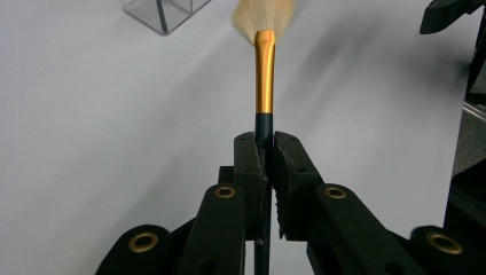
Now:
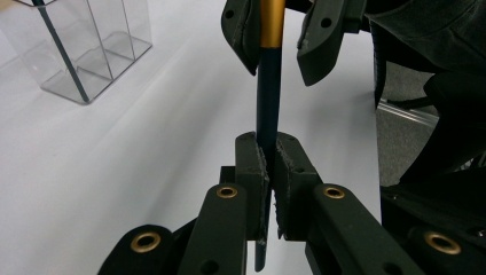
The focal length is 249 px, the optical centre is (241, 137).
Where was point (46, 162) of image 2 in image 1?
[126, 85]
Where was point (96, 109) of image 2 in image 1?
[173, 42]
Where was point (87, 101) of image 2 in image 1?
[166, 32]
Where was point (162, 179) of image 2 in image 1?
[229, 124]
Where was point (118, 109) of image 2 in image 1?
[194, 45]
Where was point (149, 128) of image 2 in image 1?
[222, 71]
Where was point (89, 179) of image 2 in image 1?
[163, 110]
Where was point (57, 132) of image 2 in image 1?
[137, 58]
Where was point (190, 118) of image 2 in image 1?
hidden
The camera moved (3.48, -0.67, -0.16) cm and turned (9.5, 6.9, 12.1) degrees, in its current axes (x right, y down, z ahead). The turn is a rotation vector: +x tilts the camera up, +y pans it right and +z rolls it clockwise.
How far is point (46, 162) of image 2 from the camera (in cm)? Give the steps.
Match in image 1: (126, 85)
Lens distortion: small
Corrected for the turn = (126, 85) rotated by (-9.5, -6.9, -12.1) degrees = (85, 154)
Shift in x = 85 - 46 = 39 px
Pixels from centre = 85 - 241 = -156 px
Depth = (focal length × move right - pixels from centre × move ahead) / shift = (249 × 3.48 - (-156) × (-0.16)) / 39 = (866.52 - 24.96) / 39 = 841.56 / 39 = 21.6 cm
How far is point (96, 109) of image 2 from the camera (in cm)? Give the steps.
Match in image 1: (173, 42)
Lens distortion: small
Corrected for the turn = (173, 42) rotated by (-9.5, -6.9, -12.1) degrees = (129, 103)
Shift in x = 129 - 96 = 33 px
Pixels from centre = 129 - 241 = -112 px
Depth = (focal length × move right - pixels from centre × move ahead) / shift = (249 × 3.48 - (-112) × (-0.16)) / 33 = (866.52 - 17.92) / 33 = 848.6 / 33 = 25.7 cm
